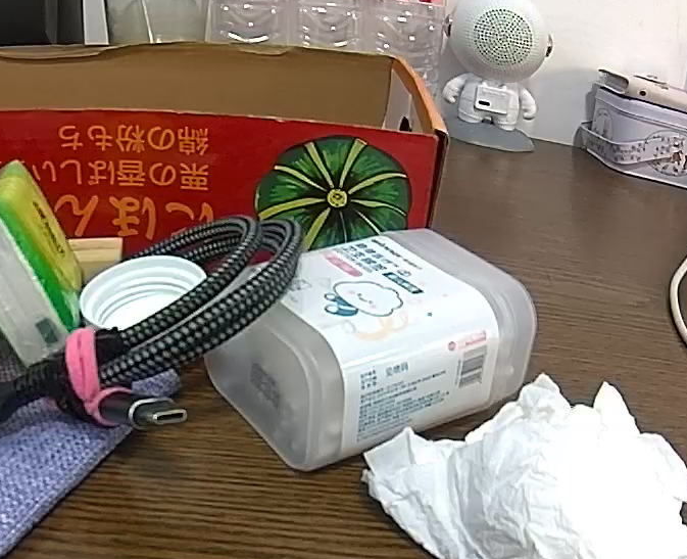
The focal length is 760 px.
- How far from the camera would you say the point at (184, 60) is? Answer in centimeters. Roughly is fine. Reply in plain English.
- Roughly 49 centimeters from the viewpoint.
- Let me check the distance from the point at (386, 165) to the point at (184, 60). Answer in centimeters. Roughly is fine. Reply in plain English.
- Somewhere around 25 centimeters.
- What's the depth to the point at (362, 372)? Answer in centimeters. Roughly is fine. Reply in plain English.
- 19 centimeters, roughly.
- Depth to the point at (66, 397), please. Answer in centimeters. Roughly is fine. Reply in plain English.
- Roughly 19 centimeters from the viewpoint.
